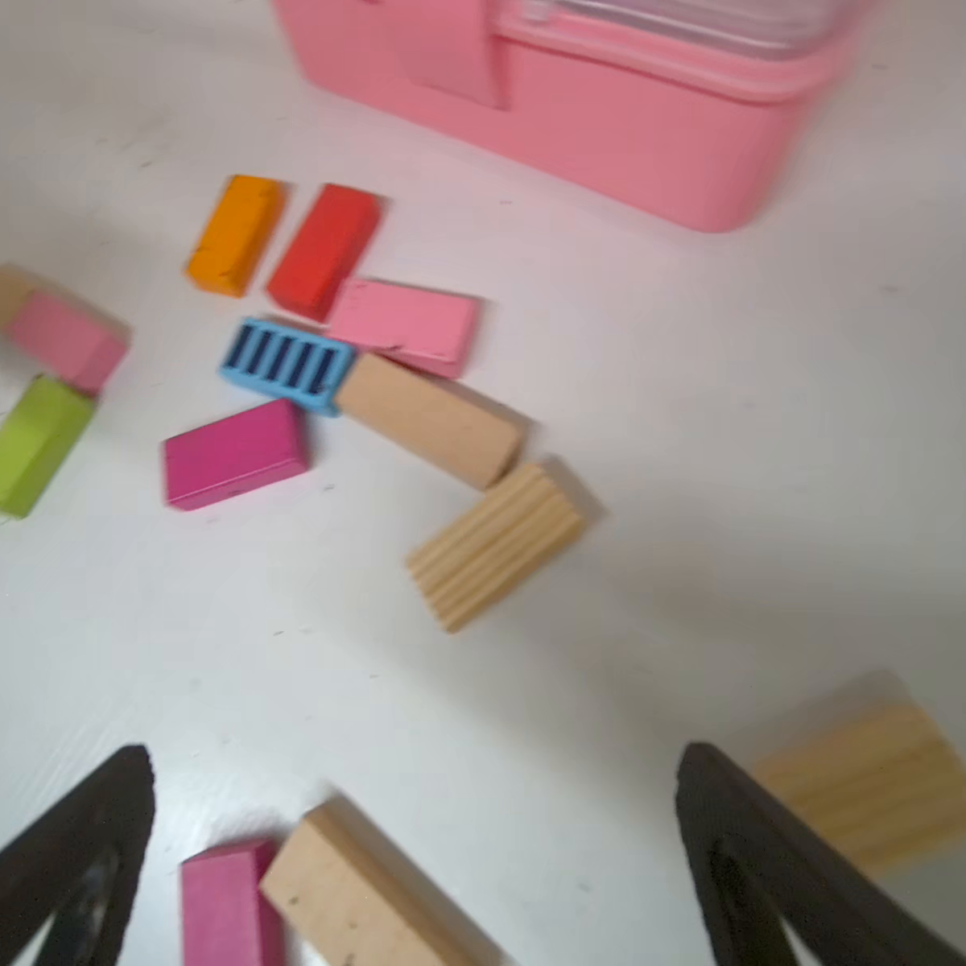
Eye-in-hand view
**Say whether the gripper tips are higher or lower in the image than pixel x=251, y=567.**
Lower

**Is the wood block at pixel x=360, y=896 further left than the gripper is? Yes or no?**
Yes

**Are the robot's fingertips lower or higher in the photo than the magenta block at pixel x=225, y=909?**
Higher

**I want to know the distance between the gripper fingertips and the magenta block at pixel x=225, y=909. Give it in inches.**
5 inches

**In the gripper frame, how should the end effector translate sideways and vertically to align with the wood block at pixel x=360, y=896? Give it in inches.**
1 inch to the left; 4 inches down

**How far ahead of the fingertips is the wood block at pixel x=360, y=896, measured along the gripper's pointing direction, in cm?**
4 centimeters

